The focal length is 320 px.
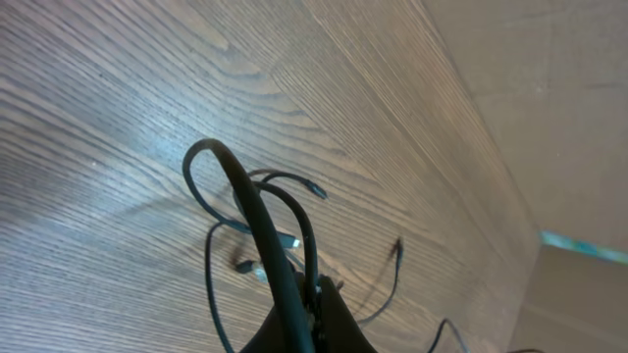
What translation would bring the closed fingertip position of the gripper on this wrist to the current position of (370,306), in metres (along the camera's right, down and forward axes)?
(0.084, 0.159, 0.380)

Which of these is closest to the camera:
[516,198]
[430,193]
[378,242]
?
[378,242]

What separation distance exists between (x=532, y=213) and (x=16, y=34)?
1080 millimetres

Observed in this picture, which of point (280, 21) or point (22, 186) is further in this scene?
point (280, 21)

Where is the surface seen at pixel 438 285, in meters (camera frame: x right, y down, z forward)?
(0.234, 0.206, 0.604)

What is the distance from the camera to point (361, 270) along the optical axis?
44.8cm

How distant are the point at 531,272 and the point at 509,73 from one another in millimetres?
777

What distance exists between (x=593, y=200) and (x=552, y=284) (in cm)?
38.4

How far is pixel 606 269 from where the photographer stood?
897 millimetres

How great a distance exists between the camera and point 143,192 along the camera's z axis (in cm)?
25.7

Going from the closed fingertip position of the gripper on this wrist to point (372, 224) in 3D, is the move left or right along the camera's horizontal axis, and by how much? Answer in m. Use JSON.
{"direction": "right", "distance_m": 0.082}

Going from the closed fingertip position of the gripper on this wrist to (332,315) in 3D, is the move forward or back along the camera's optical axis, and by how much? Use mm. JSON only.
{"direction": "back", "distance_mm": 28}

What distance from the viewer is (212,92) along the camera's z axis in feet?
0.92

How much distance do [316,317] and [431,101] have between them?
1.600ft

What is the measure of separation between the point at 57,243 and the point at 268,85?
21.4 centimetres

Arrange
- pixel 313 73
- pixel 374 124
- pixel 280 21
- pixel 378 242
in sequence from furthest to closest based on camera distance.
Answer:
pixel 378 242 > pixel 374 124 > pixel 313 73 > pixel 280 21

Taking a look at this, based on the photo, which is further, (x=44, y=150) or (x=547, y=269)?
(x=547, y=269)

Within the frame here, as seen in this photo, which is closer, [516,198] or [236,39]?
[236,39]

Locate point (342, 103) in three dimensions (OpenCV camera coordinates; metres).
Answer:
(0.033, -0.088, 0.380)

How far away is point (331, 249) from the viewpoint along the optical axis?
40.5cm

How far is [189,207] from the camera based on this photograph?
0.28 meters

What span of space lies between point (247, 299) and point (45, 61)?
0.866 ft

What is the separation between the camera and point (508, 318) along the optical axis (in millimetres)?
919

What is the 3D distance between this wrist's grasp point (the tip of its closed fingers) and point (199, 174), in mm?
217

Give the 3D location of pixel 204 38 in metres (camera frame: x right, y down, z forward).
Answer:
(-0.094, -0.118, 0.269)

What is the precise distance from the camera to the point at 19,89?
0.20 metres

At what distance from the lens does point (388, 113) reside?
1.432 feet
